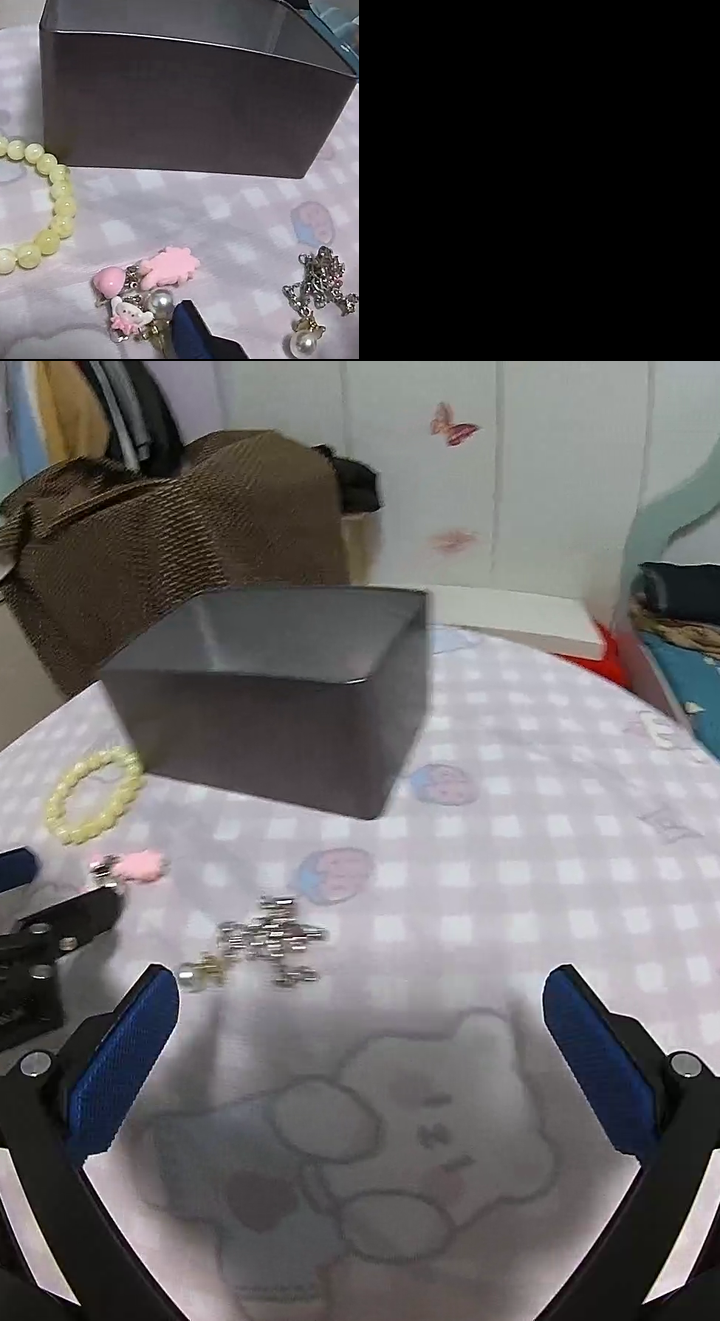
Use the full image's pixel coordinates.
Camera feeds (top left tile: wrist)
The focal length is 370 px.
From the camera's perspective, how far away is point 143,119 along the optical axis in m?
0.151

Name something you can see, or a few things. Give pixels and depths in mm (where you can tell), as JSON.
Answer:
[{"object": "pink charm bracelet", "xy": [138, 301]}, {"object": "pearl", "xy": [316, 301], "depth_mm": 148}, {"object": "yellow bead bracelet", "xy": [2, 206]}, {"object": "open grey tin box", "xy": [186, 93], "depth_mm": 145}]

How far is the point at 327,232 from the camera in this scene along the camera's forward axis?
0.178 meters

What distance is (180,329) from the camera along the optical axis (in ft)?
0.357

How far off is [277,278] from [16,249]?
0.360ft

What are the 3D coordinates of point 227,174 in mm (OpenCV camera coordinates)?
(25, -3, 186)

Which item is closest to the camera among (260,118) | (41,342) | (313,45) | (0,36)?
(41,342)

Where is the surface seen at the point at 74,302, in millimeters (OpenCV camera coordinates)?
(-36, 44, 121)

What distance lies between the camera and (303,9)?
3.807 feet

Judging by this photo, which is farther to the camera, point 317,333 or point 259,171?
point 259,171

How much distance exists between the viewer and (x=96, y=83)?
0.134 meters

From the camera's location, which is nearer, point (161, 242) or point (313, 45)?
point (161, 242)

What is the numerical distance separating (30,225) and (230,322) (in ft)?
0.291

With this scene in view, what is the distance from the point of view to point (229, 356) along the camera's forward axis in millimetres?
87

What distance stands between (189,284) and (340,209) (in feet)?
0.351

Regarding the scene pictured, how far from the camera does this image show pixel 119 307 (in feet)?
0.391

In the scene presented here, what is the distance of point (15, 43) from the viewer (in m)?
0.232

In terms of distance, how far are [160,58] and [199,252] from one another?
78mm
